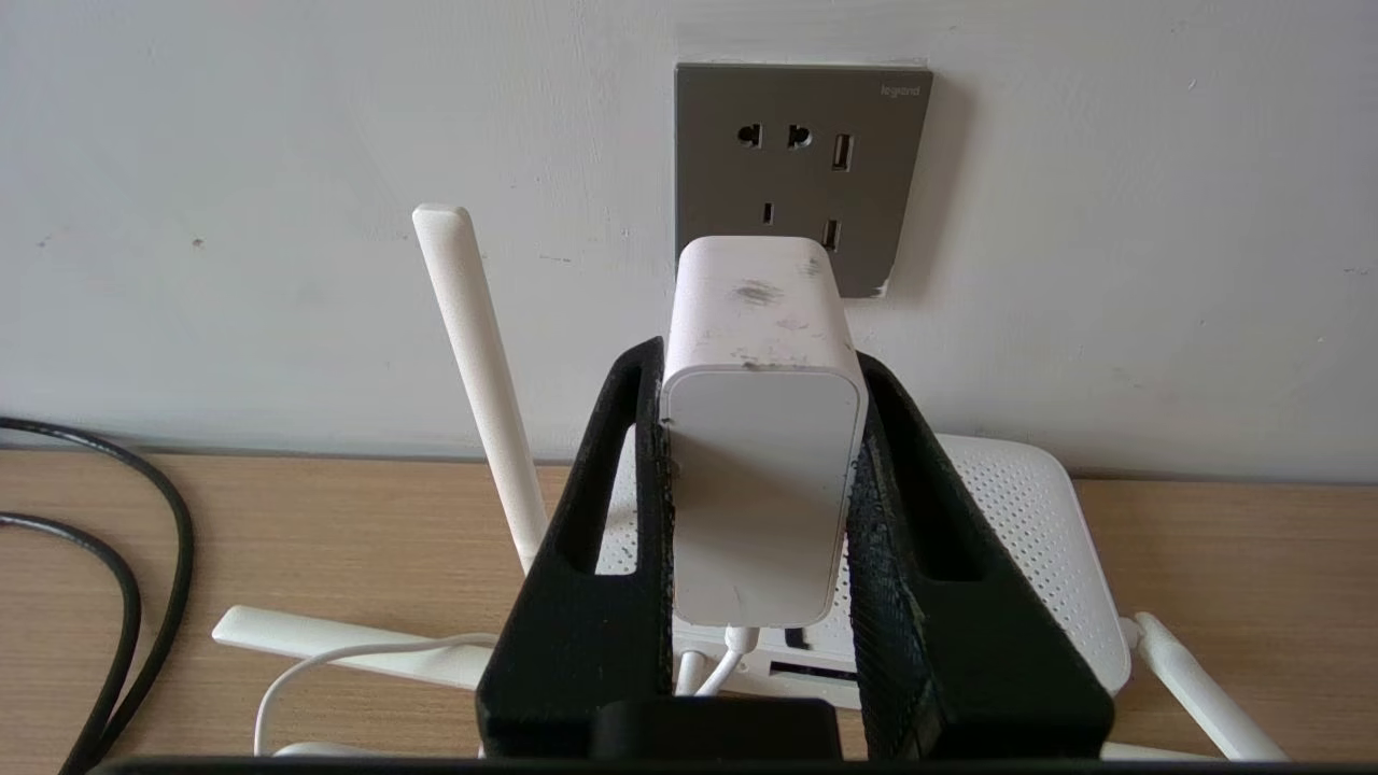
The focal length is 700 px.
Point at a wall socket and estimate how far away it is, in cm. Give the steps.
Position in the image: (803, 163)
Edge pixels: (676, 179), (911, 183)
Span in the image = √((911 − 676)² + (183 − 179)²) = 235 px
Actual span ≈ 8.3 cm
Distance = focal length × actual span / span in the image = 700 × 8.3 / 235 = 24.7 cm
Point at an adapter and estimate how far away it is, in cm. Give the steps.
Position in the image: (761, 432)
Edge pixels: (668, 431), (862, 431)
Span in the image = 862 − 668 = 194 px
Actual span ≈ 2.9 cm
Distance = focal length × actual span / span in the image = 700 × 2.9 / 194 = 10.5 cm
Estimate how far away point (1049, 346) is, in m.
0.297
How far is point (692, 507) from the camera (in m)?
0.114
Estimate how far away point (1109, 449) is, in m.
0.343
